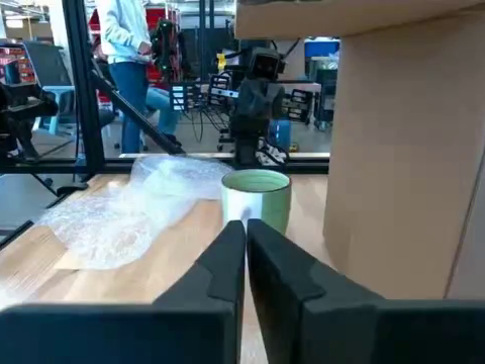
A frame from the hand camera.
The pale green mug left of the gripper? Yes or no?
No
fingertips to the pale green mug, forward component along the gripper's axis only?
34.8 centimetres
